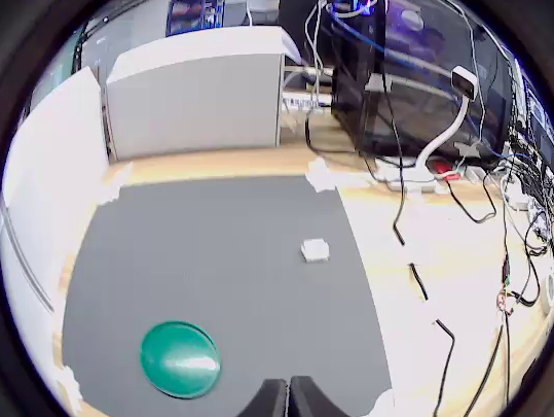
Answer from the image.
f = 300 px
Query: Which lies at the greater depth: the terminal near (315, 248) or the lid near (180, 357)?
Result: The terminal
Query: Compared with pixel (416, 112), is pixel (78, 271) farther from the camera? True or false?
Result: False
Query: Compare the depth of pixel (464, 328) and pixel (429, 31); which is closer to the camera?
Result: Pixel (464, 328)
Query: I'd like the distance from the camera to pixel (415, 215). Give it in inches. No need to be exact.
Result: About 15 inches
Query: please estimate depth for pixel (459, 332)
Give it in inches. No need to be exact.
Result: About 9 inches
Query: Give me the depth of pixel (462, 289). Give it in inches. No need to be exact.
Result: About 11 inches
